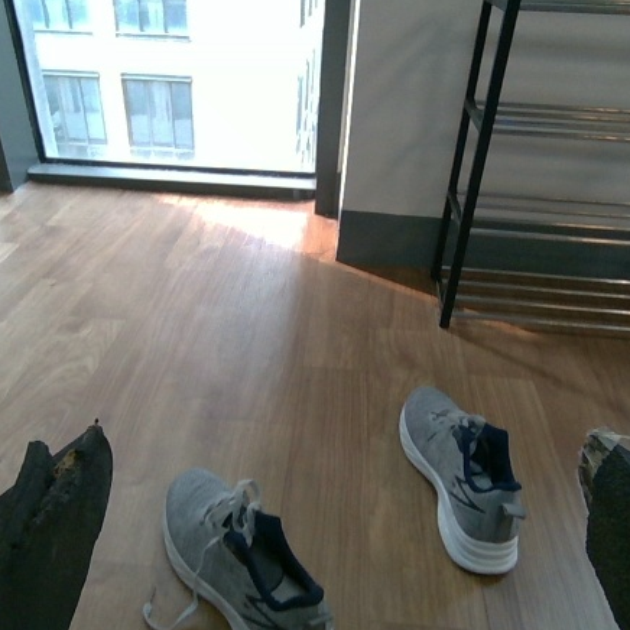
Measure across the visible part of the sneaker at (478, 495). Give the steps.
Physical span: about 24.1 cm
Edges: (433, 388), (510, 569)
Apparent span = sqrt((510 - 433)^2 + (569 - 388)^2) = 197 px
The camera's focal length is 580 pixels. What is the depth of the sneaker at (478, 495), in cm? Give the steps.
Distance from the camera = focal length * physical span / apparent span = 580 * 24.1 / 197 = 71.0 cm
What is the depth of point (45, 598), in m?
0.078
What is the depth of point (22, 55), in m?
1.526
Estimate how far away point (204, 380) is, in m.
0.898
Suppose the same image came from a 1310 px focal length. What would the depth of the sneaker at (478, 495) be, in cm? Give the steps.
Distance from the camera = focal length * physical span / apparent span = 1310 * 24.1 / 197 = 160.3 cm
